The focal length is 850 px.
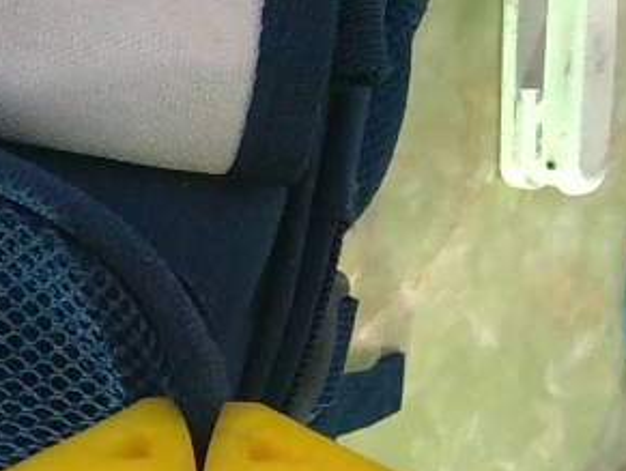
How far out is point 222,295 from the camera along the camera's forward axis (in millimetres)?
116

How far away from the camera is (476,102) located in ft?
1.237

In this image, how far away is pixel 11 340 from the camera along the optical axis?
95 mm

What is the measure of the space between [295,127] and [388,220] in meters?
0.240

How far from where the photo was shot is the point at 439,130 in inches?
14.32

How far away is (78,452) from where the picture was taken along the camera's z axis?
0.078 metres

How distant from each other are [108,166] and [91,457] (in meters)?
0.041

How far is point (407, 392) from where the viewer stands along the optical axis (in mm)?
371

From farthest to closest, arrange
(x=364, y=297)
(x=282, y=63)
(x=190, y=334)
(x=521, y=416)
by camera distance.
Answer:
(x=521, y=416) → (x=364, y=297) → (x=282, y=63) → (x=190, y=334)

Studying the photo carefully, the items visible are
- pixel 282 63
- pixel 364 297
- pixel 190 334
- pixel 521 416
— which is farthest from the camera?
pixel 521 416

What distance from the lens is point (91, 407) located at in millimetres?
100

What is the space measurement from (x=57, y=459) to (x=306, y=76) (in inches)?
2.29

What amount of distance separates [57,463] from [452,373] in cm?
32.6

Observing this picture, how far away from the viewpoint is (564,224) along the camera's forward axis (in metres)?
0.433

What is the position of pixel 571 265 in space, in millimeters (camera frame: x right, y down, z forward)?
(125, 13, 440)

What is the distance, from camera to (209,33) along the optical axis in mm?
105

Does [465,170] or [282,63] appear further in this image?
[465,170]

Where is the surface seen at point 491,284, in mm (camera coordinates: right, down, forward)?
(79, 21, 400)

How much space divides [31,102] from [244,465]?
0.159 feet

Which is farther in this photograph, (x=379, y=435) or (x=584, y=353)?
(x=584, y=353)

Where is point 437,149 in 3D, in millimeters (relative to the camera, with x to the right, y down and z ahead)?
(51, -37, 364)

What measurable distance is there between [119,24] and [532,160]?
302mm

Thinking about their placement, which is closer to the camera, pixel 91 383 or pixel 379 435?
pixel 91 383
